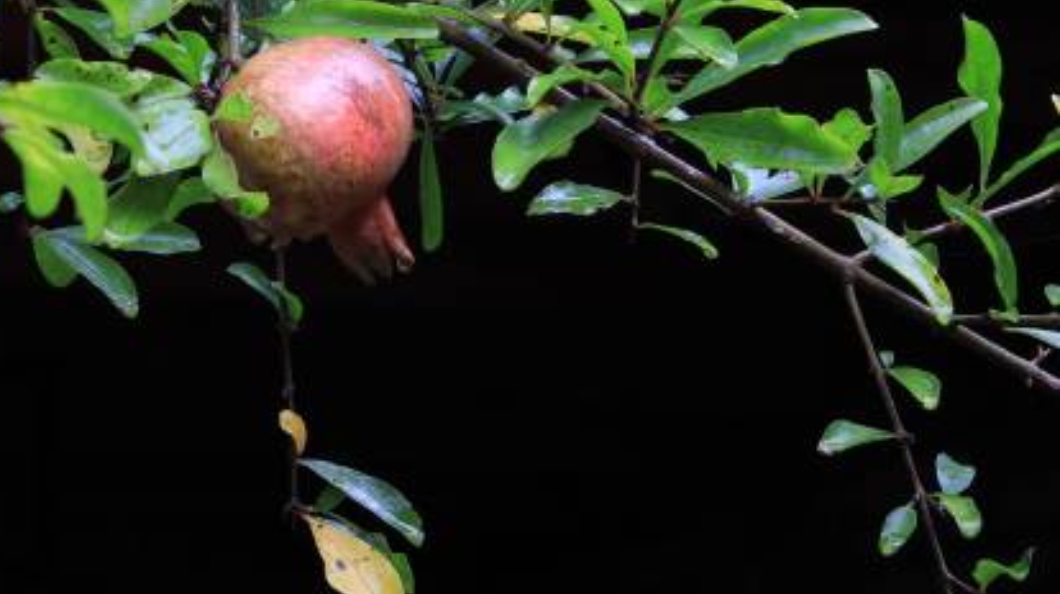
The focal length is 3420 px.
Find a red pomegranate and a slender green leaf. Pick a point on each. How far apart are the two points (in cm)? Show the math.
Red pomegranate: at (323, 147), depth ~ 106.0 cm
Slender green leaf: at (766, 142), depth ~ 112.4 cm
Gap across the image ~ 14.8 cm
Depth gap = 112.4 - 106.0 = 6.4 cm
Straight-line distance = sqrt(gap across the image**2 + depth gap**2) = sqrt(14.8**2 + 6.4**2) = 16.1 cm
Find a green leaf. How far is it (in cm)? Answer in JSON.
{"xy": [777, 47], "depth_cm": 114.1}
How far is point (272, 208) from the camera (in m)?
1.08
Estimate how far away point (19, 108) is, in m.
0.92
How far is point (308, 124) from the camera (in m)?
1.06
